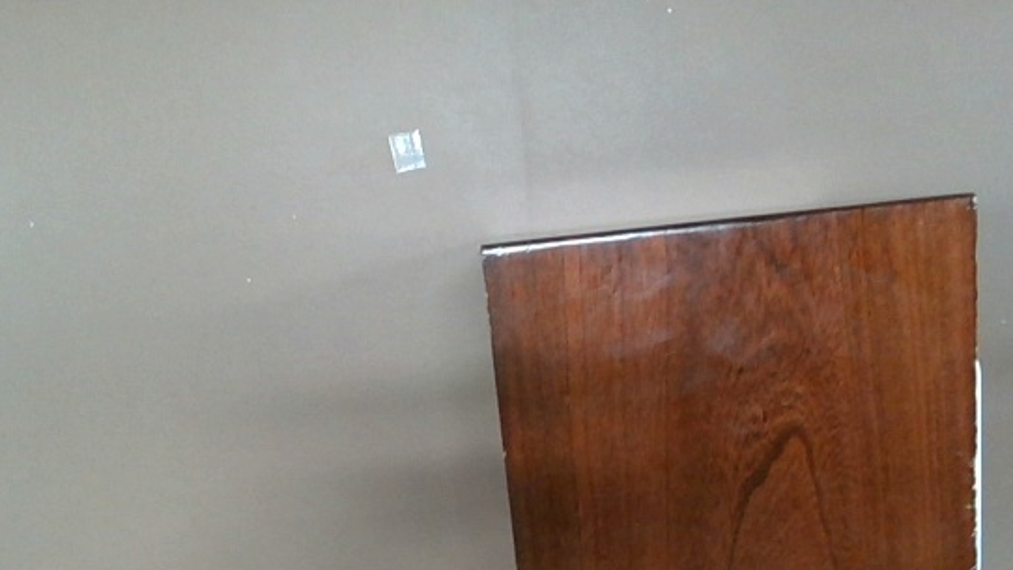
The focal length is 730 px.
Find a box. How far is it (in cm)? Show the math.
Position in the image: (748, 484)
Opposite edges: (512, 520), (978, 468)
Apparent span = sqrt((978 - 512)^2 + (520 - 468)^2) = 469 px
Actual span ≈ 25.5 cm
Depth = focal length * actual span / apparent span = 730 * 25.5 / 469 = 39.7 cm
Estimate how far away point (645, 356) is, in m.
0.38
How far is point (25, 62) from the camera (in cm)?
56.8
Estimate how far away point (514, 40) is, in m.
0.56
